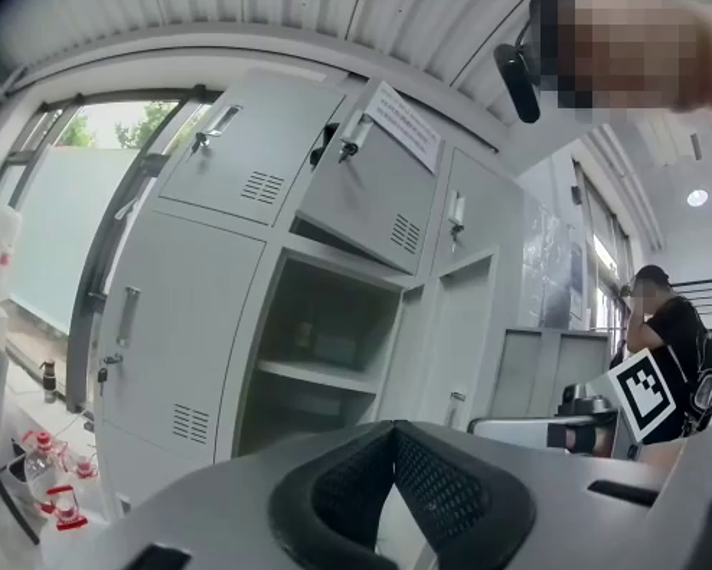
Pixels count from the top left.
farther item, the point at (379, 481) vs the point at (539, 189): the point at (539, 189)
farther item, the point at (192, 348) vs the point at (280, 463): the point at (192, 348)
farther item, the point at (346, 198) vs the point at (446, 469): the point at (346, 198)
